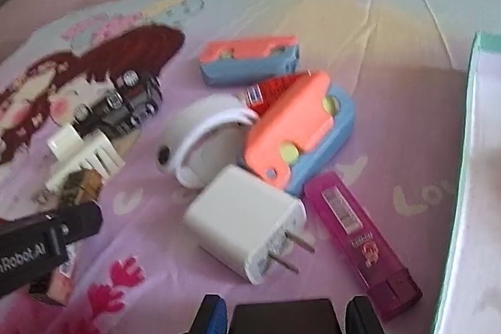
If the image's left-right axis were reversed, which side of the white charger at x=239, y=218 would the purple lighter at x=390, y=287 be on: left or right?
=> left
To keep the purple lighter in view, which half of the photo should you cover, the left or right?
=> left
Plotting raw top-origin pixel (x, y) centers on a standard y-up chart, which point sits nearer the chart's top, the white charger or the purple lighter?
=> the purple lighter
